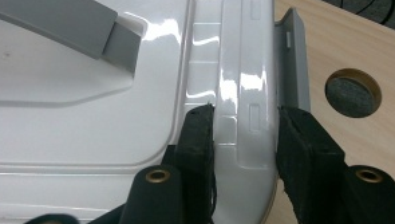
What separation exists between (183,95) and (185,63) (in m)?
0.020

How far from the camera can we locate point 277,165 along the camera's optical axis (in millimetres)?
99

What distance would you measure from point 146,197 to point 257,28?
109 millimetres

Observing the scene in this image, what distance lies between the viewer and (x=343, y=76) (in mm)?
266

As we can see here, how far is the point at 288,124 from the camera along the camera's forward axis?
0.292ft

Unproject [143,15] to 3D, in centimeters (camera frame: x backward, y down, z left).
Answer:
(-19.1, -6.3, 3.4)

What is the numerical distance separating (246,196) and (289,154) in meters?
0.023

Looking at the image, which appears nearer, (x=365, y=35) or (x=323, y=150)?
(x=323, y=150)

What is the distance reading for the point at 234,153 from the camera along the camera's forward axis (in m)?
0.108

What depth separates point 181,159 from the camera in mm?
77

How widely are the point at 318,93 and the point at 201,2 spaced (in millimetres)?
138

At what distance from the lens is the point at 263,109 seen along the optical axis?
11.6 centimetres

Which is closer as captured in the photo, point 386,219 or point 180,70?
point 386,219

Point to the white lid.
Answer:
(74, 116)

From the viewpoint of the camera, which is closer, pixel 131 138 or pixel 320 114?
pixel 131 138

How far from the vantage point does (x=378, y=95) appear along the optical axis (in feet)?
0.820

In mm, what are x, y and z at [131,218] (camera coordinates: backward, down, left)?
(-58, 21, 13)

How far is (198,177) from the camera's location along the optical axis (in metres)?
0.076
